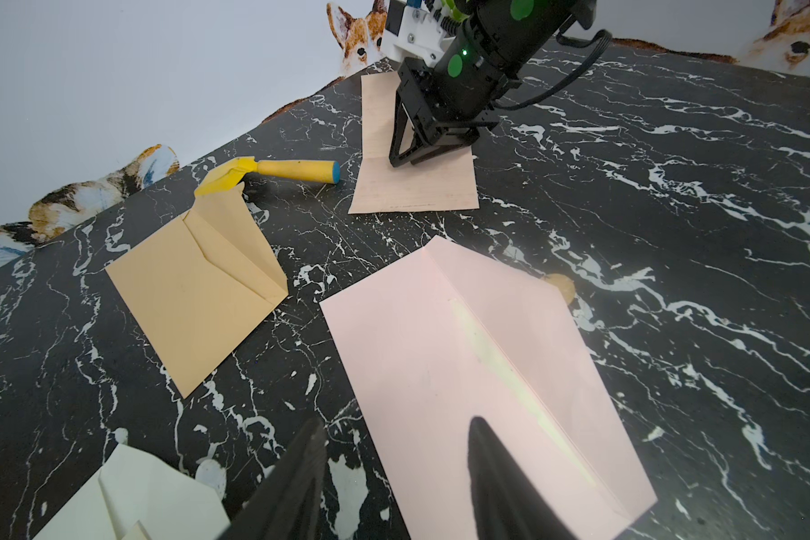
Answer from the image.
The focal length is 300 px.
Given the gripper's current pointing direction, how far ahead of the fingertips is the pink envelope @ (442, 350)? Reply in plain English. Along the tool axis, the pink envelope @ (442, 350) sits beyond the tool tip by 0.115 m.
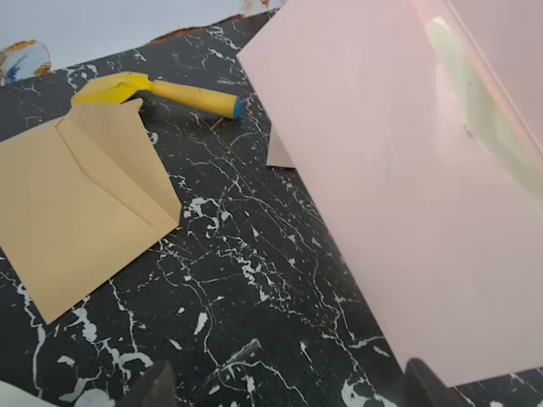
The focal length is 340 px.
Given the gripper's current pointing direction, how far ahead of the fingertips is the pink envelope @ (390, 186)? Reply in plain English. Along the tool axis, the pink envelope @ (390, 186) sits beyond the tool tip by 0.085 m.
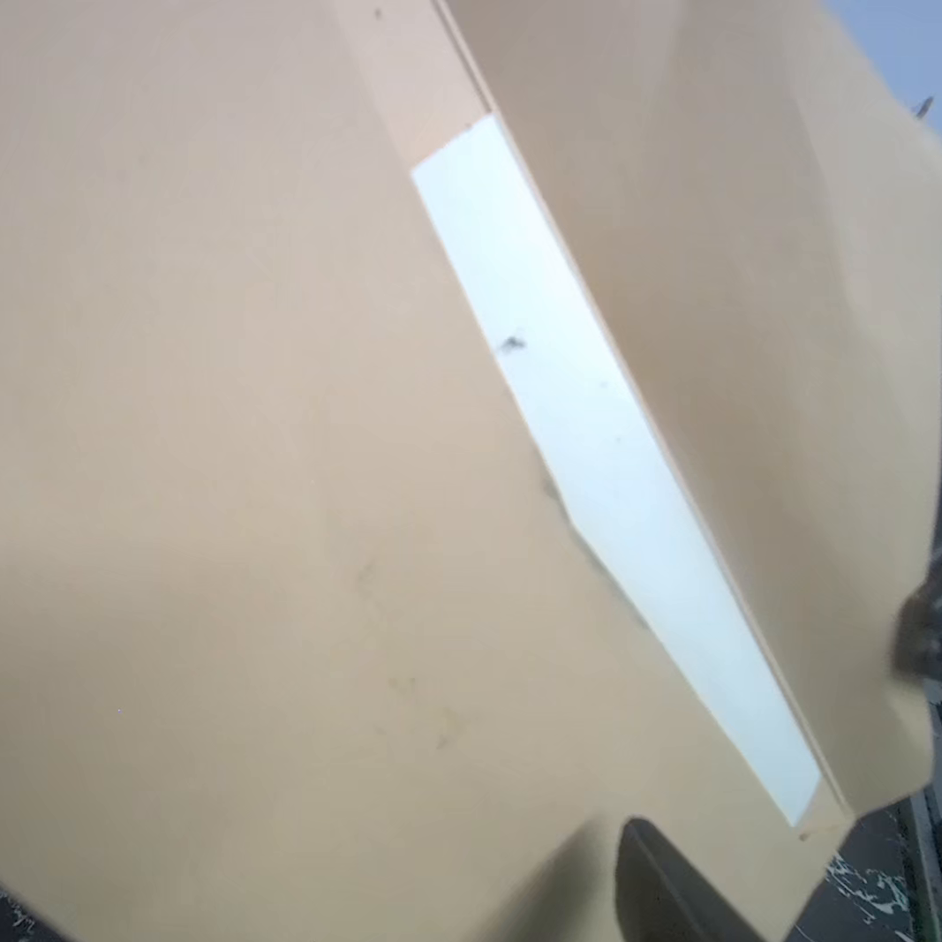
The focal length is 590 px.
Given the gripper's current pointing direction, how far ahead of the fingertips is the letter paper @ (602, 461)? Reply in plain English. Along the tool axis, the letter paper @ (602, 461) sits beyond the tool tip by 0.024 m.
